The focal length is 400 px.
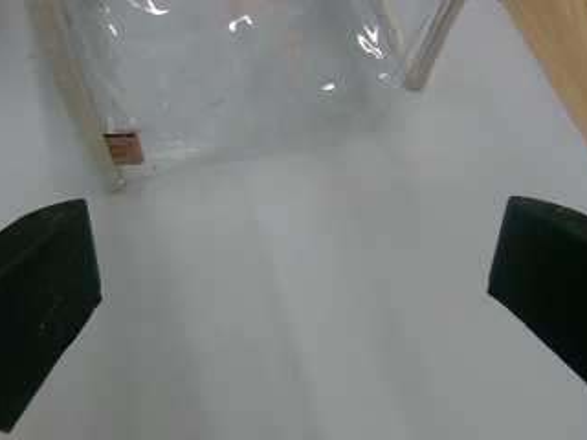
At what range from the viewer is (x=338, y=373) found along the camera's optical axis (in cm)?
24.3

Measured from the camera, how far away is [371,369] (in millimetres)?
246

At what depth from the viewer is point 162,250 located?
0.820 ft

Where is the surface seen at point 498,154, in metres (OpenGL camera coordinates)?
(0.145, 0.047, -0.294)

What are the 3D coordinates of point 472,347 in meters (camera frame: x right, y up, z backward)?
(0.111, -0.080, -0.256)

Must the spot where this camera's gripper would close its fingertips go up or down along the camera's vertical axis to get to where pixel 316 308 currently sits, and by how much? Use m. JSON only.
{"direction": "down", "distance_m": 0.049}

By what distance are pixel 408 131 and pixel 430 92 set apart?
0.124ft

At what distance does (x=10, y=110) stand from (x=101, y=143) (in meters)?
0.114

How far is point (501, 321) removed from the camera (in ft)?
0.862

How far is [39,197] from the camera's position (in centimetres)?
25.0

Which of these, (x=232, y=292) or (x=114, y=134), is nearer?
(x=114, y=134)

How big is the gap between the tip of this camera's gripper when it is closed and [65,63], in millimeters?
124

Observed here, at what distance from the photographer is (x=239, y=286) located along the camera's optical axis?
9.82 inches

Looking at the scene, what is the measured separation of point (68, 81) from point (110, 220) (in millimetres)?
108

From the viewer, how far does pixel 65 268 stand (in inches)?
2.85

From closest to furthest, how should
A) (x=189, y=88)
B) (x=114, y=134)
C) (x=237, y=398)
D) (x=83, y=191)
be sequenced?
(x=114, y=134) → (x=237, y=398) → (x=83, y=191) → (x=189, y=88)

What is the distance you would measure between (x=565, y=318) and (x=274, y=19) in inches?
11.57

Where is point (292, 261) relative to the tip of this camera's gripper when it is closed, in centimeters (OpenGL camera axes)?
(-0.2, -2.0, -14.5)

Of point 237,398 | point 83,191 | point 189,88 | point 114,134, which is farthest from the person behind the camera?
point 189,88

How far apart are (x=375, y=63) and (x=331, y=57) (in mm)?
33

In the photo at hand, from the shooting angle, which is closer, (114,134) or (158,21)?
(114,134)

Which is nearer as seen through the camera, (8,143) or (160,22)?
(8,143)

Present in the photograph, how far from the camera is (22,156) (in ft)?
0.838

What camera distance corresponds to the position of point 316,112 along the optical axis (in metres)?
0.288

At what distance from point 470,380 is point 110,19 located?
35.3 centimetres

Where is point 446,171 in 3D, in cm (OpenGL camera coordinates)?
(10.6, 3.4, -28.7)

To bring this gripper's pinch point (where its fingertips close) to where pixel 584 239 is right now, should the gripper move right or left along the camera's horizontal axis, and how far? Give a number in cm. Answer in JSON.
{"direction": "right", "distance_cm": 4.9}
